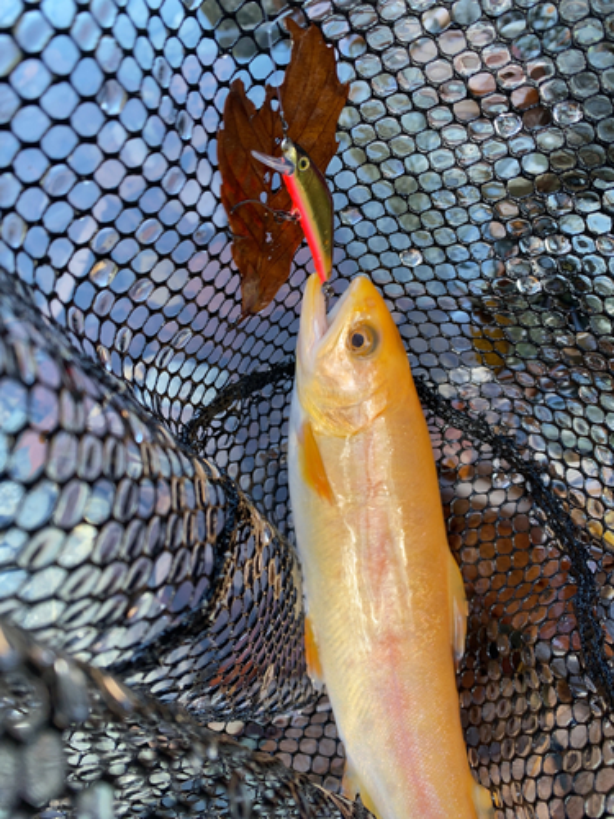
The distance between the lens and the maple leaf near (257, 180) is 340 mm.
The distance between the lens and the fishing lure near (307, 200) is 304 mm.
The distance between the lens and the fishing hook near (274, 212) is 346 mm.
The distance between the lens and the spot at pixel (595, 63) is 325 mm.
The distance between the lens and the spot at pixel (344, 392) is 338 mm.
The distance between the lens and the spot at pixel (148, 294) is 334 mm.
